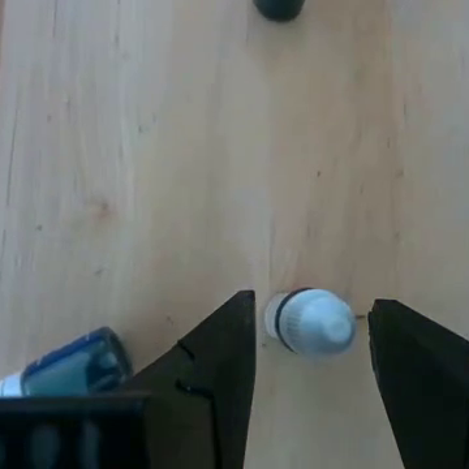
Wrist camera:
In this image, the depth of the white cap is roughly 10.2 cm.
